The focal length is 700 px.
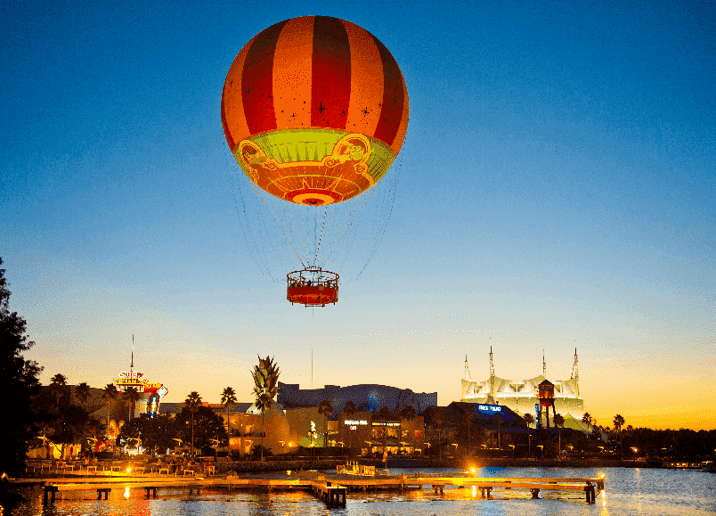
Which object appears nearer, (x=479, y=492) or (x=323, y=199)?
(x=323, y=199)

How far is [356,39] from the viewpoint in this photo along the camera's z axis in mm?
28141

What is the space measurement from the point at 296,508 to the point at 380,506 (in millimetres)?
6666

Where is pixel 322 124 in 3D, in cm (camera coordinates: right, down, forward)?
(-140, -532, 2778)

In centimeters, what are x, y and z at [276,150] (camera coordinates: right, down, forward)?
(-336, -445, 2878)

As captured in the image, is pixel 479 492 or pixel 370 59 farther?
pixel 479 492

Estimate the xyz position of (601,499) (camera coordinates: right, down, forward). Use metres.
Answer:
(24.05, 23.83, 68.88)

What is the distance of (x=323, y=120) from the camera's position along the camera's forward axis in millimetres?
27719

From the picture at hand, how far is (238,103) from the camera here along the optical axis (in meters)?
28.8

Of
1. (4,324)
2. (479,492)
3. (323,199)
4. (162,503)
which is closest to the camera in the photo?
(4,324)

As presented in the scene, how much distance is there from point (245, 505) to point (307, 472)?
18.2m

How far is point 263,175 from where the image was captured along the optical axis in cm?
3047

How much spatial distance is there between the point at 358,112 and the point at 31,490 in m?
50.9

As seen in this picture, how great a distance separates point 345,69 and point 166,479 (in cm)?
4175

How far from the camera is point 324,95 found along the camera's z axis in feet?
89.8

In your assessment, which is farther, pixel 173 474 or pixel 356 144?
pixel 173 474

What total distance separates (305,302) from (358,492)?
39.8 m

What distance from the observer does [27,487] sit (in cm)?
6194

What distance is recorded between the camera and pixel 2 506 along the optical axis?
81.3 feet

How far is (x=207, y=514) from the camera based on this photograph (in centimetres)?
4997

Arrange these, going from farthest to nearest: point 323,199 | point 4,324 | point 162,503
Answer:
point 162,503, point 323,199, point 4,324

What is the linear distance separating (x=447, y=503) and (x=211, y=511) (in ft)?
64.6

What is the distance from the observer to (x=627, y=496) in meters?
77.1
